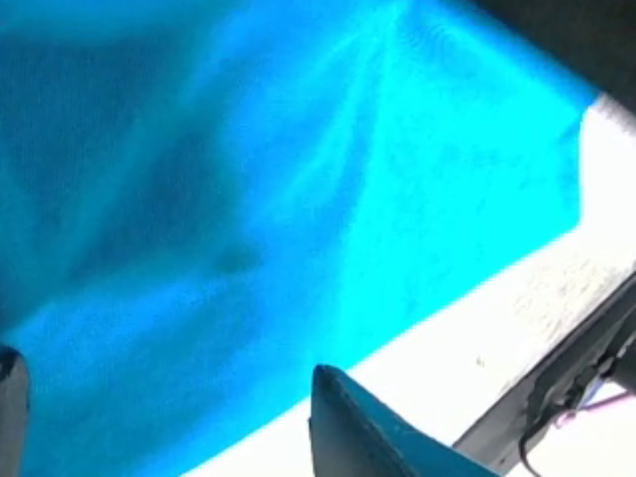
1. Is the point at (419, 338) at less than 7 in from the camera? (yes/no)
no
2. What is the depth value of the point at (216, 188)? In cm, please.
From the lens, the point at (216, 188) is about 15 cm away.
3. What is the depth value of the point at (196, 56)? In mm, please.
The point at (196, 56) appears at a camera distance of 131 mm.
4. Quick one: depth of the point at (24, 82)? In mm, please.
The point at (24, 82) appears at a camera distance of 111 mm.
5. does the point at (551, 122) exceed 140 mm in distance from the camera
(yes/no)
yes
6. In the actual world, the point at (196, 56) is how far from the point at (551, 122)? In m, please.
The Euclidean distance from the point at (196, 56) to the point at (551, 122) measures 0.13 m.
